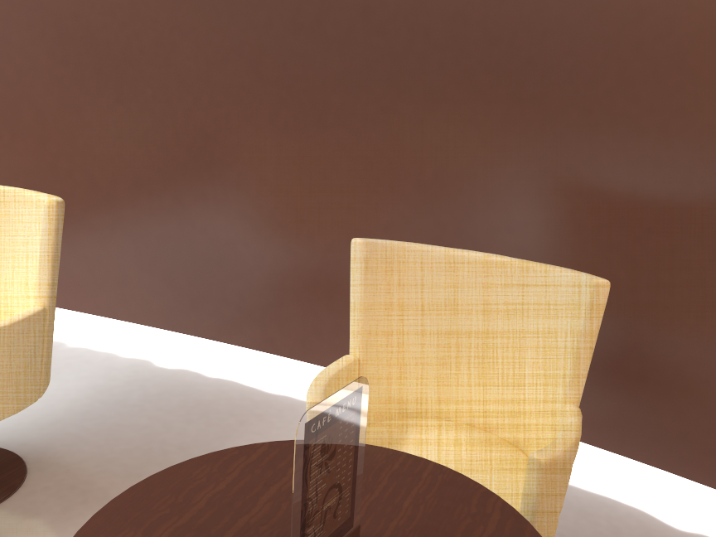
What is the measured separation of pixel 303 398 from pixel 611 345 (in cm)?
138

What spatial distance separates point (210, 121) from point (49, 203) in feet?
3.89

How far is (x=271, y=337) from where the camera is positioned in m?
3.54

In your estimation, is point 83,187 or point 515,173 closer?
point 515,173

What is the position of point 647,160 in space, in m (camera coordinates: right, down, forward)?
(1.02, -0.38, 2.54)

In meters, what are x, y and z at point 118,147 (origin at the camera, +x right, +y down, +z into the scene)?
(-1.16, -0.59, 3.60)

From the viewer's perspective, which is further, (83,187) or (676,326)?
(83,187)

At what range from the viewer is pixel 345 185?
3182 millimetres

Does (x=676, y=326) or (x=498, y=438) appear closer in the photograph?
(x=498, y=438)

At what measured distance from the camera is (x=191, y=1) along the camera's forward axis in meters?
3.27

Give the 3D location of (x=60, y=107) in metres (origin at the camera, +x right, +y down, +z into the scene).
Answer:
(-1.47, -0.80, 3.66)

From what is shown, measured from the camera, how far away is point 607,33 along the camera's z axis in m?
2.53

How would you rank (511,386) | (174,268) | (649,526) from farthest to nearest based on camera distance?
1. (174,268)
2. (649,526)
3. (511,386)

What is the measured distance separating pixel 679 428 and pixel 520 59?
148cm

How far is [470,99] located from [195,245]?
1.53 m

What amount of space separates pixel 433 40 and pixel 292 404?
167 centimetres

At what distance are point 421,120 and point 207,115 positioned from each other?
1042mm

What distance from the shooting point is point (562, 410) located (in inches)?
75.7

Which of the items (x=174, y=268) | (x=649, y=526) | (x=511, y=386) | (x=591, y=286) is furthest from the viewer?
(x=174, y=268)

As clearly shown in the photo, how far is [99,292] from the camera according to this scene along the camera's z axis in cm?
387

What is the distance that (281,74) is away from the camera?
3185 millimetres

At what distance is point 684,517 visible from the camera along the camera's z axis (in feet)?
8.63

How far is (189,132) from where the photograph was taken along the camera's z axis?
3.44 metres
